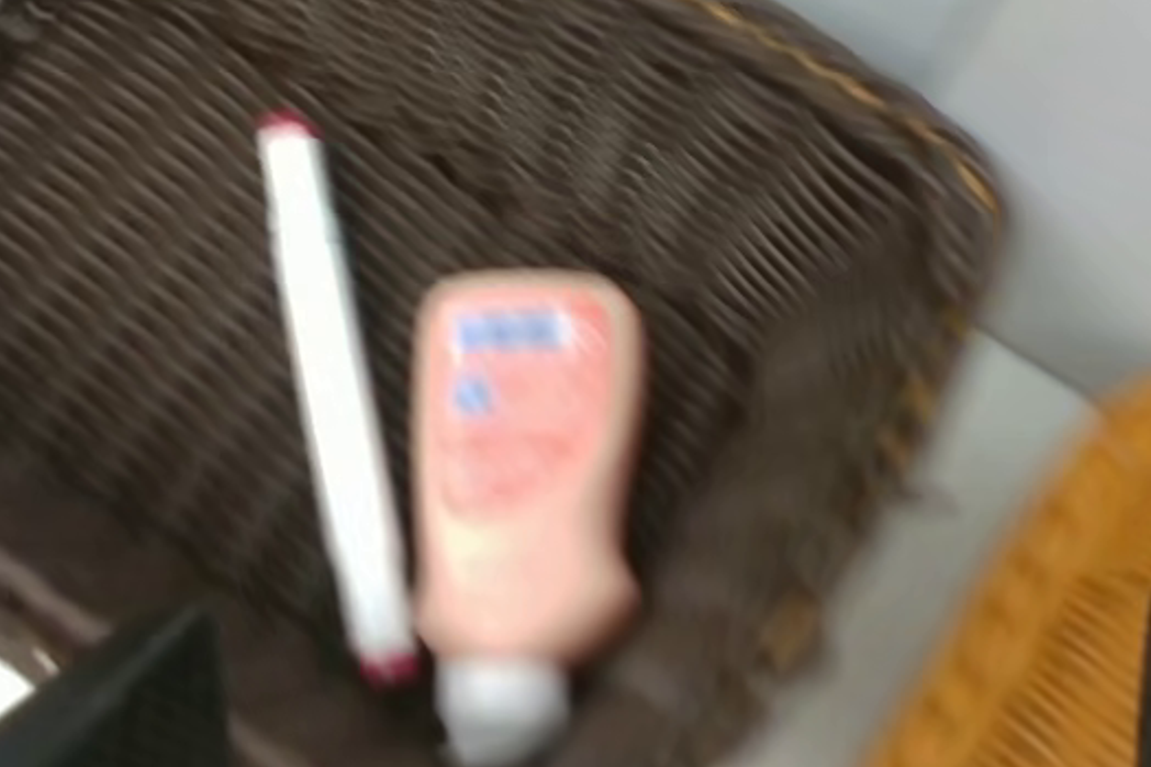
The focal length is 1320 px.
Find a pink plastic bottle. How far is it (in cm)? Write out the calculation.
Pixel: (521, 453)
Endpoints: (517, 754), (532, 273)
Size in pixels = √((532 − 517)² + (754 − 273)²) = 481 px
Actual size ≈ 11.0 cm
Depth = focal length × actual size / size in pixels = 1320 × 11.0 / 481 = 30.2 cm
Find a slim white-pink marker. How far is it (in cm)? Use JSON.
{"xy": [337, 409], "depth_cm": 33.1}
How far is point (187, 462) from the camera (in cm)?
34.2
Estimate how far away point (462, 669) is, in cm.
29.6
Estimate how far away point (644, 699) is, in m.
0.27
